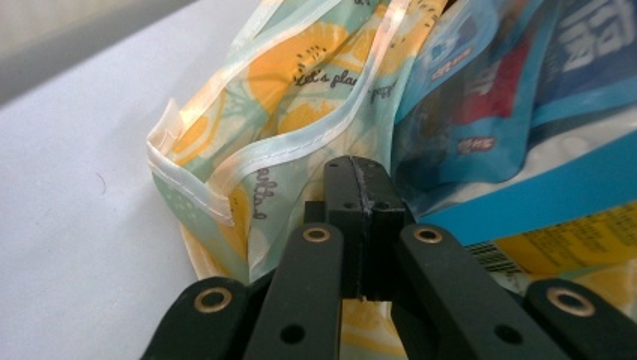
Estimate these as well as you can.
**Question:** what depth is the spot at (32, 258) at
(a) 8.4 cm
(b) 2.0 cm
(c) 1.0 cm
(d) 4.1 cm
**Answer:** (a) 8.4 cm

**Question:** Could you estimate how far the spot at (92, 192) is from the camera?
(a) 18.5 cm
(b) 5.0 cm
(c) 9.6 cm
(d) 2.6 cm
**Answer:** (c) 9.6 cm

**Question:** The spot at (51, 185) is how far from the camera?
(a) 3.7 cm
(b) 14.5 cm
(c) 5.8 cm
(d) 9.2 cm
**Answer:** (d) 9.2 cm

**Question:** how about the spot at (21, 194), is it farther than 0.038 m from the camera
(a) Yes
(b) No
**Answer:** (a) Yes

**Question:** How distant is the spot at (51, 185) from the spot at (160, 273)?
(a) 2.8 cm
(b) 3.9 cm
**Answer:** (b) 3.9 cm

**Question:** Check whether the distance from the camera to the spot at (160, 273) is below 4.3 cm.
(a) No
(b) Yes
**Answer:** (a) No

